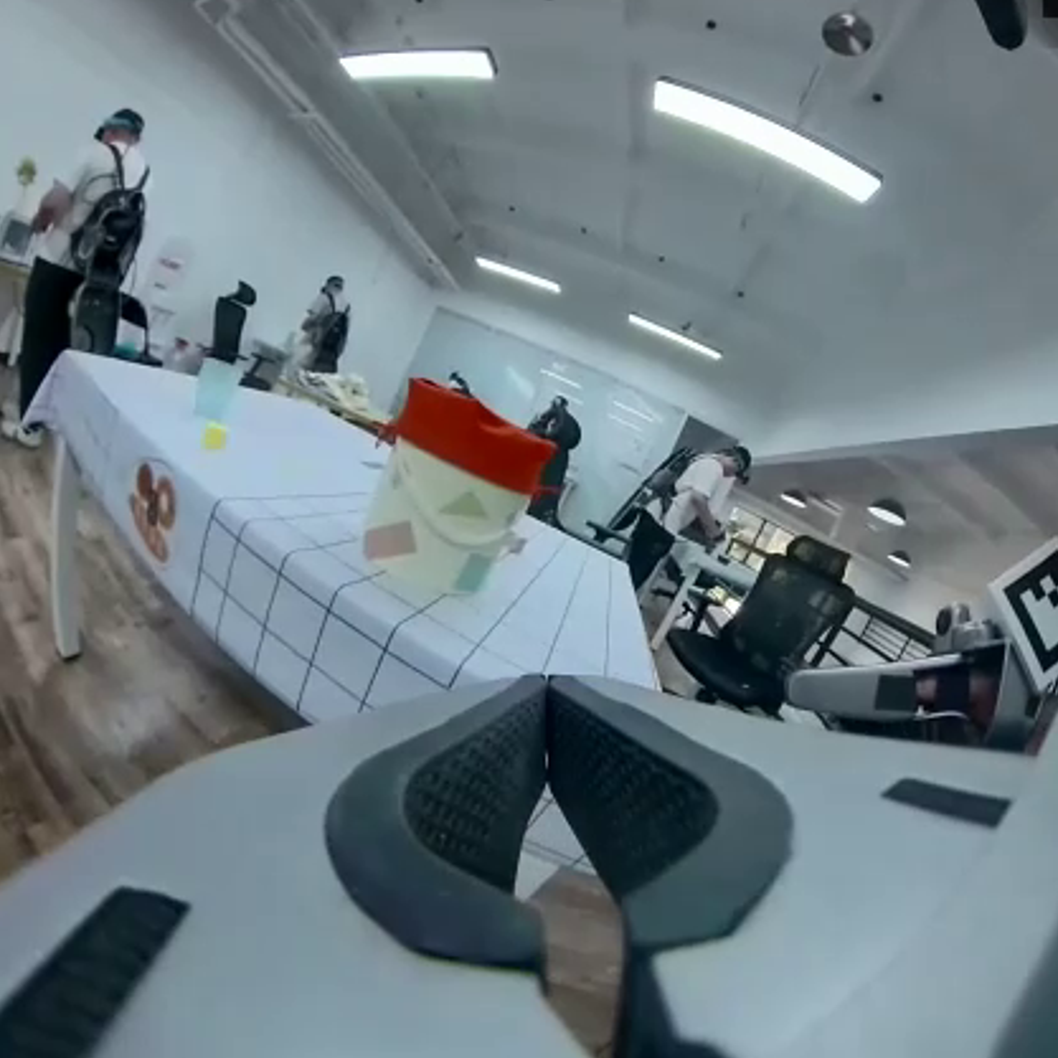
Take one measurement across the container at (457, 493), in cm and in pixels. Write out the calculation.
Actual span ≈ 16.2 cm
Edges: (382, 474), (516, 521)
Span in pixels = sqrt((516 - 382)^2 + (521 - 474)^2) = 142 px
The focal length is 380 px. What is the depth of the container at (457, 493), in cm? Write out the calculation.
Distance = focal length * actual span / span in pixels = 380 * 16.2 / 142 = 43.4 cm
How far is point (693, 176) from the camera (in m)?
2.833
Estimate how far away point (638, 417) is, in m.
5.516
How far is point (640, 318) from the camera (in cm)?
444.9
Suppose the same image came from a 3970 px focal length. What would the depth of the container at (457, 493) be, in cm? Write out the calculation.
Distance = focal length * actual span / span in pixels = 3970 * 16.2 / 142 = 452.9 cm
